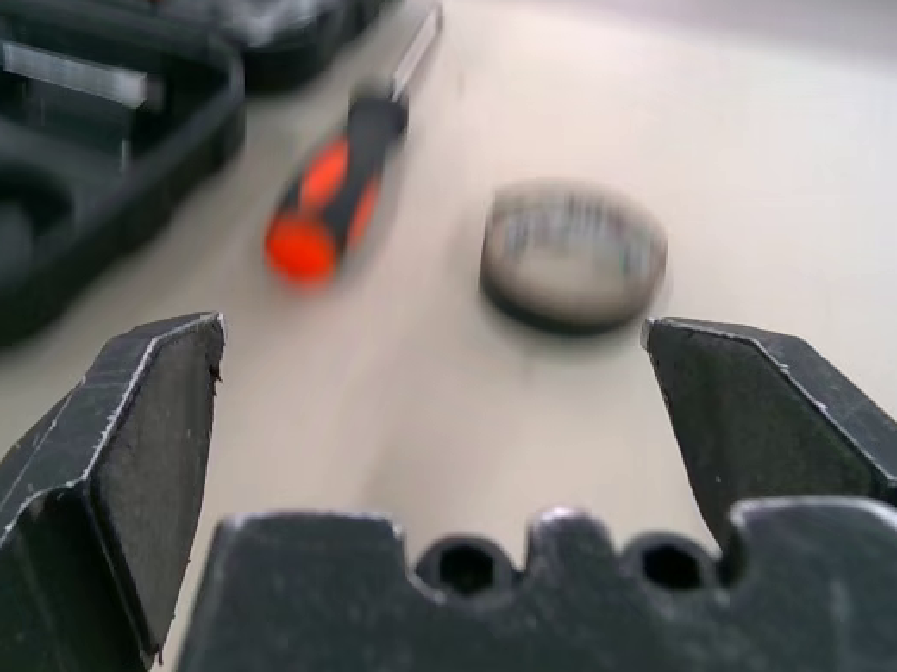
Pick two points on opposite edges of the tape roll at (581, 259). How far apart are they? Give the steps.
True span: about 4.9 cm
Edges: (484, 247), (665, 270)
Span in pixels = sqrt((665 - 484)^2 + (270 - 247)^2) = 182 px
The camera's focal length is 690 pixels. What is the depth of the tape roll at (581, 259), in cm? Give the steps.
Depth = focal length * true span / span in pixels = 690 * 4.9 / 182 = 18.6 cm
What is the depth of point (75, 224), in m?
0.171
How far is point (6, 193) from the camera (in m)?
0.190
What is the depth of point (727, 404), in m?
0.083
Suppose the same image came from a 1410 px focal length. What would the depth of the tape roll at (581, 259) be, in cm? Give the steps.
Depth = focal length * true span / span in pixels = 1410 * 4.9 / 182 = 38.0 cm
